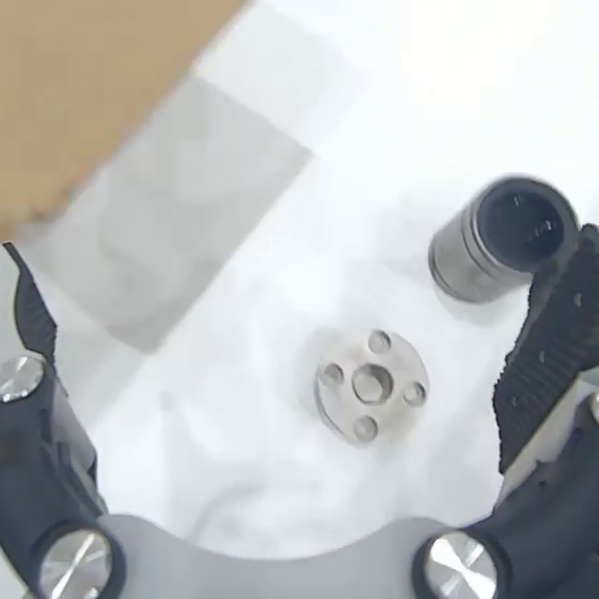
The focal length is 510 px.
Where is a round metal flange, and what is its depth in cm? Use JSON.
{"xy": [373, 379], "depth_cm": 27.6}
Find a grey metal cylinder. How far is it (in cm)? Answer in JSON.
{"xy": [515, 226], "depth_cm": 24.3}
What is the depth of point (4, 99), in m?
0.154
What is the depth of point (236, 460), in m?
0.264
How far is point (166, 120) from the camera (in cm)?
32.4
